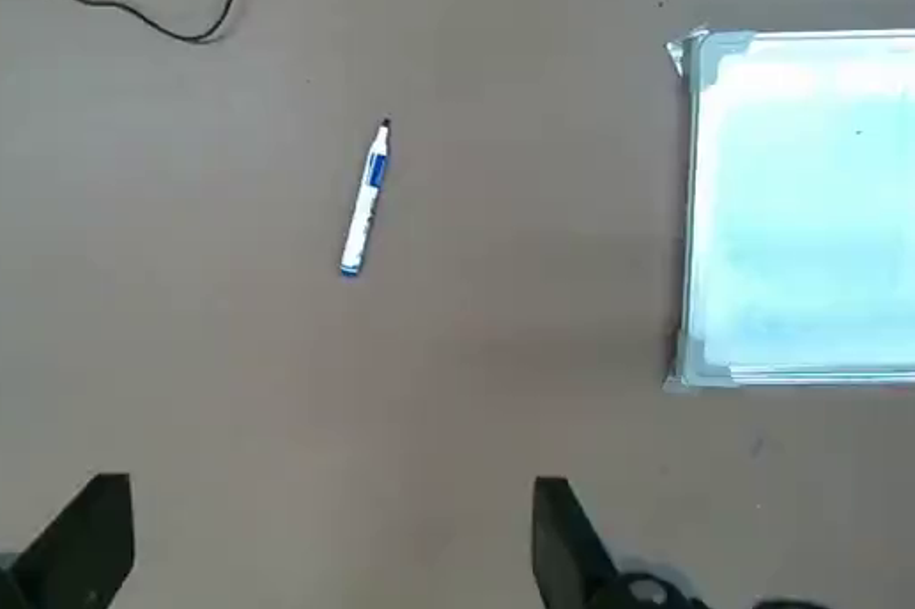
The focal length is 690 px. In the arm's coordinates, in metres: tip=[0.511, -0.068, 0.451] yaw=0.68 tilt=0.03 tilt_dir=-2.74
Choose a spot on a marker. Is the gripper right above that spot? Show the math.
Marker: pixel (379, 149)
Going straight down, the gripper lands at: (388, 262)
Error right in the image ~ -0.007 m
Error up in the image ~ 0.097 m
Image right, in the arm's axes = (cos(yaw), sin(yaw)) = (cos(0.68), sin(0.68)) = (0.778, 0.629)
Image up, in the arm's axes = (-sin(yaw), cos(yaw)) = (-0.629, 0.778)
Move = error right * image right + error up * image up = -0.007 * (0.778, 0.629) + 0.097 * (-0.629, 0.778) = (-0.066, 0.071) m
New position = tip + move = (0.511, -0.068) + (-0.066, 0.071) = (0.445, 0.003) m
Distance to move = sqrt((-0.066)**2 + 0.071**2) = 0.097 m
Lined up (within 0.02 m)? 0.097 >= 0.02, so no
